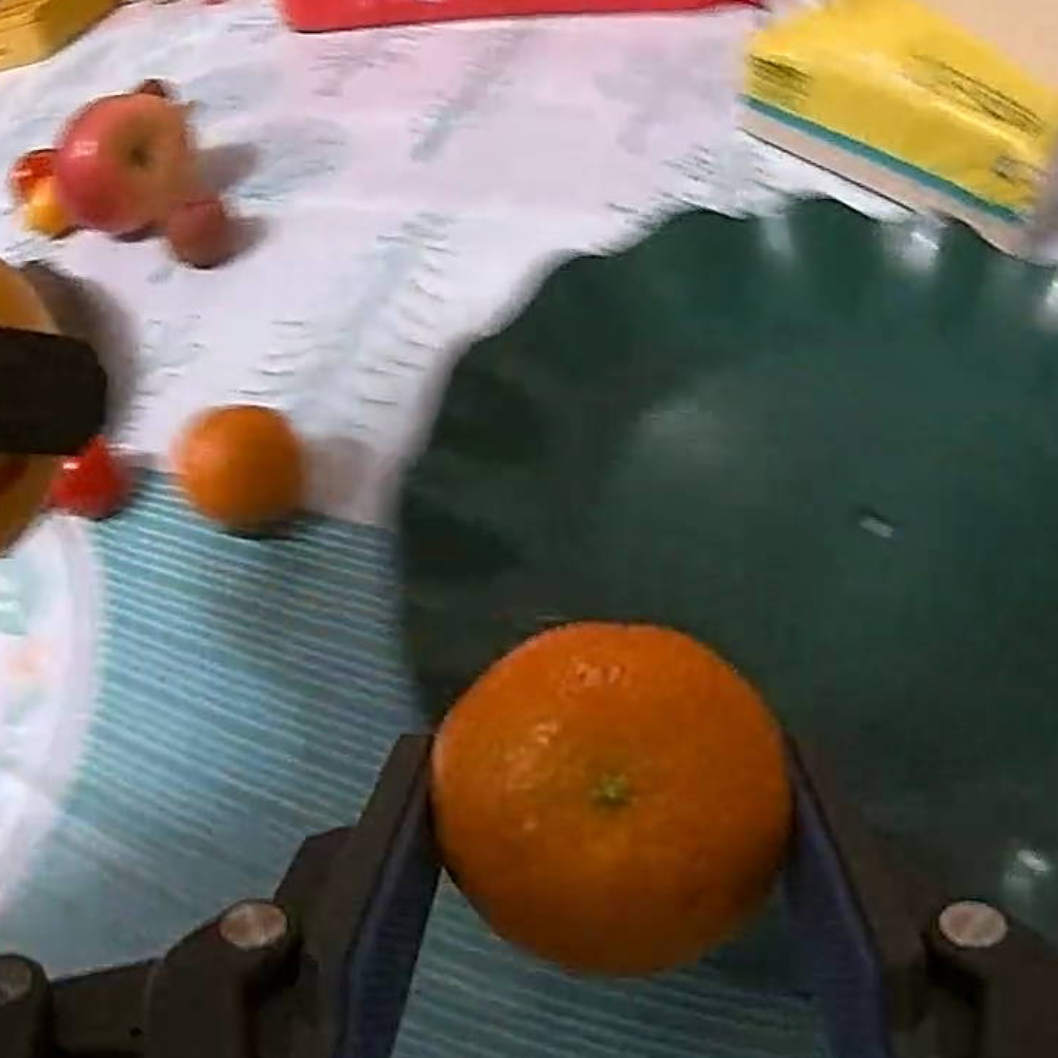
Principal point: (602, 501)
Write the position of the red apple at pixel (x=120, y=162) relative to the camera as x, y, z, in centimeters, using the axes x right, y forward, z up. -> [-21.2, 31.8, 15.9]
